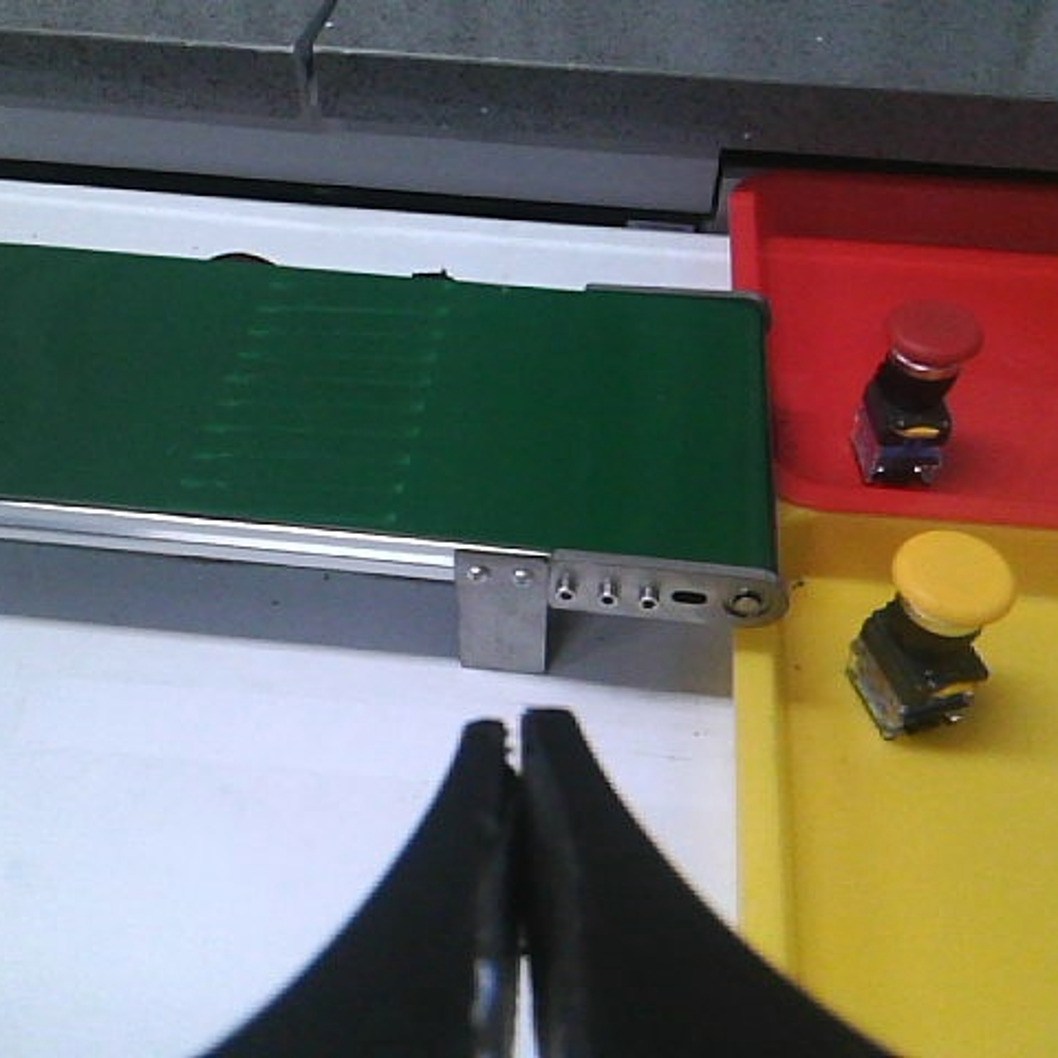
gripper aperture needed for the yellow button? 0.036 meters.
Give the depth of the yellow button relative to the camera. 0.348 meters.
What's the depth of the yellow tray in this frame? 0.359 meters.
